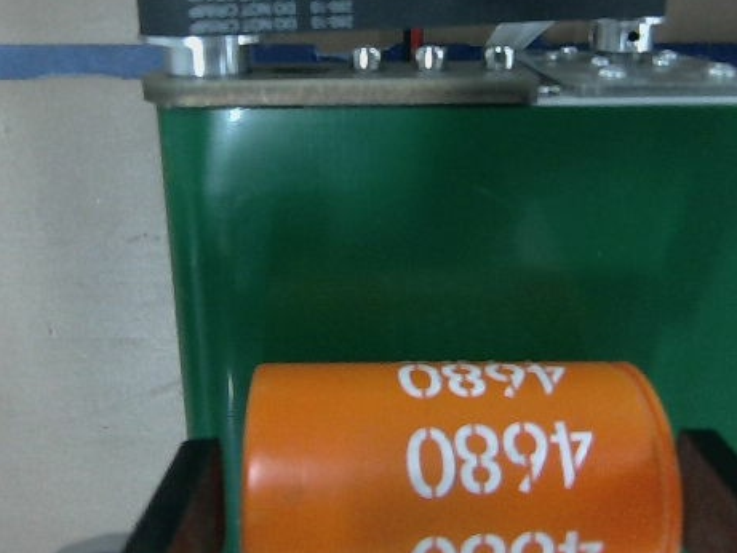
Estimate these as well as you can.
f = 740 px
Distance of the plain orange cylinder from the gripper fingertips? Use inches. Roughly is fine. Answer in JSON. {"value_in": 1}
